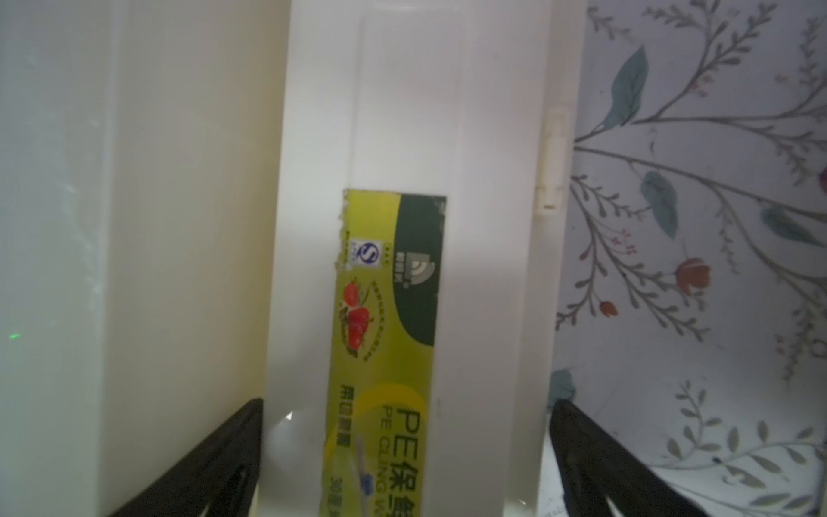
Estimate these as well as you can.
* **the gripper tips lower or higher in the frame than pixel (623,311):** lower
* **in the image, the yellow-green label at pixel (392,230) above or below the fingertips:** above
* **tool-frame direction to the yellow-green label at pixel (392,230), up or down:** up
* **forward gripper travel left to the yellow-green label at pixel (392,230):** 1.4 centimetres
